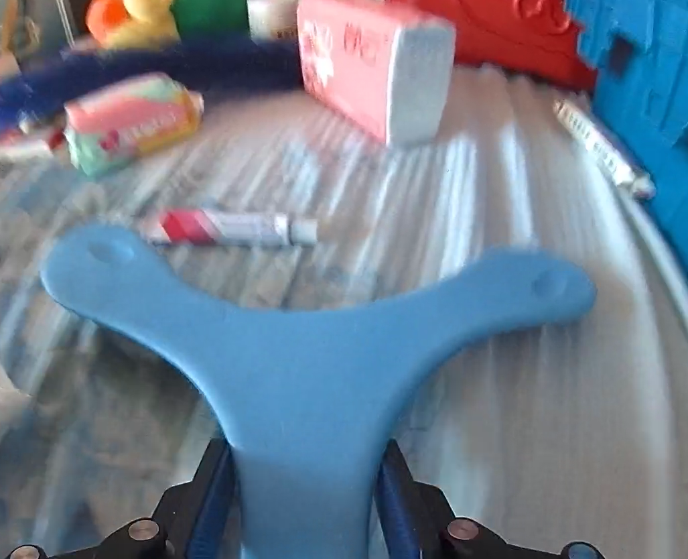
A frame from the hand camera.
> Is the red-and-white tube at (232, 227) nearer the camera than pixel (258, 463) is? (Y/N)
N
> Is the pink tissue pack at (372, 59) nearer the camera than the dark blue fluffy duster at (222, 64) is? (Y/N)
Y
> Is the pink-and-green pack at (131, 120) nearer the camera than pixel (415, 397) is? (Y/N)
N
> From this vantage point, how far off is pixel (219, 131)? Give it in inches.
Maybe 10.9 inches.
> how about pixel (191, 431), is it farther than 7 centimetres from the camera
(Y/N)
Y
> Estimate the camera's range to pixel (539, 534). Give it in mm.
It's 117 millimetres away.
